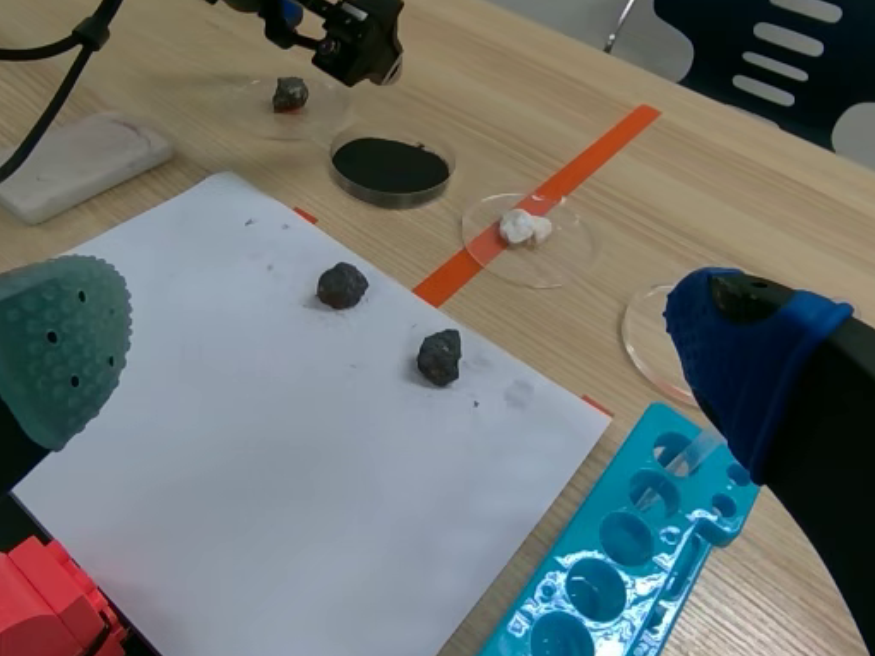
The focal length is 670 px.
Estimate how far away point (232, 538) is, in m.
0.280
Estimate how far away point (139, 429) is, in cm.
31.1
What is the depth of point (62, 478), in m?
0.289
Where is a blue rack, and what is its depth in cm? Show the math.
Location: (624, 569)
Edge pixels: (557, 539), (675, 621)
Span in the image = sqrt((675 - 557)^2 + (621 - 539)^2) = 144 px
True span: about 4.9 cm
Depth = focal length * true span / span in the image = 670 * 4.9 / 144 = 22.8 cm
